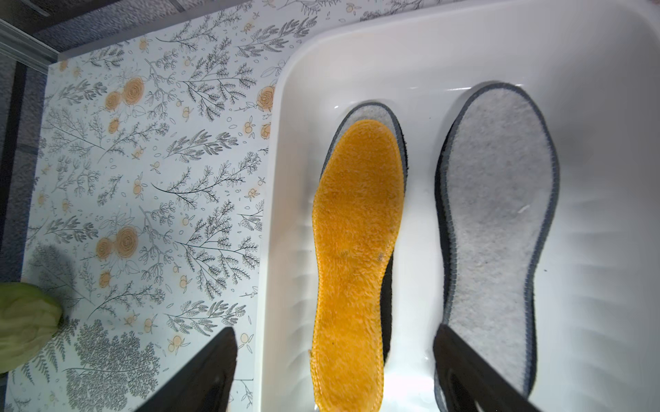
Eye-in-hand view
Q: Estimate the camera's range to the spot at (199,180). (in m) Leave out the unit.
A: 0.286
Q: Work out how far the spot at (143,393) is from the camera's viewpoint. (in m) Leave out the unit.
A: 0.270
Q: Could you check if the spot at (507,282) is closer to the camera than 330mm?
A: Yes
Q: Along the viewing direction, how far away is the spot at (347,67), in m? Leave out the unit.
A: 0.213
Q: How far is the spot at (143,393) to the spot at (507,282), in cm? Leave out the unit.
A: 39.6
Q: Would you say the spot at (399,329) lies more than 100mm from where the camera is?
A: Yes
